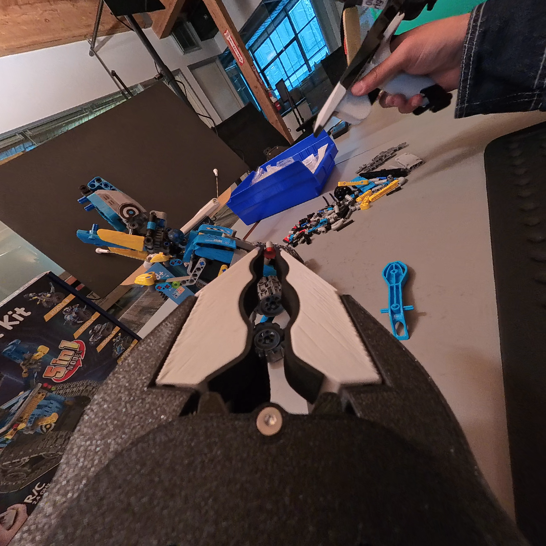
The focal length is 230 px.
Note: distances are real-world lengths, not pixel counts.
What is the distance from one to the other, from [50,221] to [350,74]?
53.6 centimetres

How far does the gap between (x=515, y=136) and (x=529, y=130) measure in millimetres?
12

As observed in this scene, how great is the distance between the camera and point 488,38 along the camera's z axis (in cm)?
23.4

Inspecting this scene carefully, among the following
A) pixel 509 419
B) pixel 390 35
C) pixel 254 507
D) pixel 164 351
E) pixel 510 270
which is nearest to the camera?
pixel 254 507

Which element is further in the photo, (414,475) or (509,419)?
(509,419)

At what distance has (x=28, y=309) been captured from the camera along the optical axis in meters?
0.328

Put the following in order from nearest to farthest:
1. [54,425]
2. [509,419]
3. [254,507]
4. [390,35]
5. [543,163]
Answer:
1. [254,507]
2. [509,419]
3. [543,163]
4. [390,35]
5. [54,425]

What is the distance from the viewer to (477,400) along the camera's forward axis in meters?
0.148

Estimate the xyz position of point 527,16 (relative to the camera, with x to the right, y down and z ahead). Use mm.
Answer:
(238, -240, 214)

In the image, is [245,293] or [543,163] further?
[543,163]

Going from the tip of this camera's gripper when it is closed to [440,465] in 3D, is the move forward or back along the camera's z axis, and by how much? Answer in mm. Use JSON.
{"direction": "back", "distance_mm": 105}

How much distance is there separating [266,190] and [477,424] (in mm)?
572

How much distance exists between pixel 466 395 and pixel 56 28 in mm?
5332

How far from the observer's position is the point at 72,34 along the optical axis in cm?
315.1

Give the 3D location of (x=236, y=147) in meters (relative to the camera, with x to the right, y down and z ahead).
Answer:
(-0.229, -0.786, 1.435)

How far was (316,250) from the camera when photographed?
1.283ft

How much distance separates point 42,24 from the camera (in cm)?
293.9

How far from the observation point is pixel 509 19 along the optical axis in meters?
0.221

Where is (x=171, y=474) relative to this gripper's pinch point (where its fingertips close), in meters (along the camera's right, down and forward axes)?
(-0.019, 0.053, -0.109)

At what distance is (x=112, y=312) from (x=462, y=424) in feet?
12.925

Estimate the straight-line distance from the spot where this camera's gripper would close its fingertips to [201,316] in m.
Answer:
0.079

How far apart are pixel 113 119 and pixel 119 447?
0.648 m

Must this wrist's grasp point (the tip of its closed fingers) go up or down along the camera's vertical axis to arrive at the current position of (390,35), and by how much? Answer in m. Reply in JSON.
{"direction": "up", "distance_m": 0.277}

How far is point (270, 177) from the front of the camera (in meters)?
0.566

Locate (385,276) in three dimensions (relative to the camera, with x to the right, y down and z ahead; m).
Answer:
(0.126, 0.004, 0.258)

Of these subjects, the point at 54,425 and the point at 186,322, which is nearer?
the point at 186,322

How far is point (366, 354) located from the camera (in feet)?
0.234
